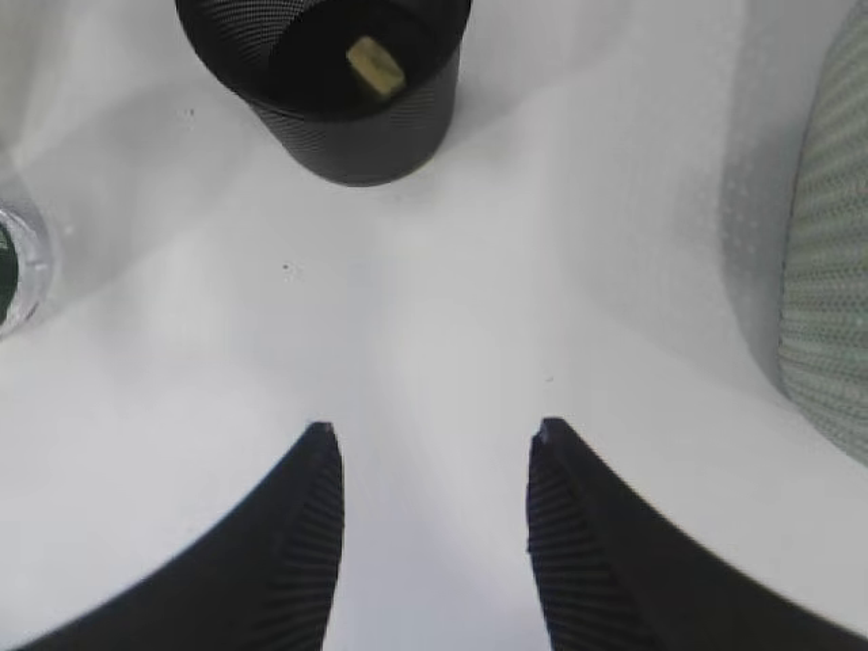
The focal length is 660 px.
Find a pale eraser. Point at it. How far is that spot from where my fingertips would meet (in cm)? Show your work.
Where the fingertips would meet: at (430, 440), depth ≈ 12.1 cm
Pale eraser: at (375, 67), depth ≈ 25.1 cm
Ahead = object depth - fingertip depth = 25.1 - 12.1 = 13.0 cm
Right of the fingertips ≈ -2.2 cm
Down from the fingertips ≈ -11.3 cm
Distance = √(ahead² + right² + down²) = √(13.0² + (-2.2)² + (-11.3)²) = 17.4 cm
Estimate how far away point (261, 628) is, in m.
0.067
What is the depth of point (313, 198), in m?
0.283
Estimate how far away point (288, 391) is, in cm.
28.2
